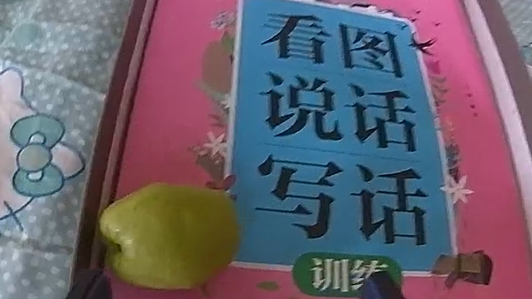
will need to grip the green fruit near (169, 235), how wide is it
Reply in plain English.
A grasp on the green fruit near (169, 235) requires a jaw opening of about 49 millimetres.
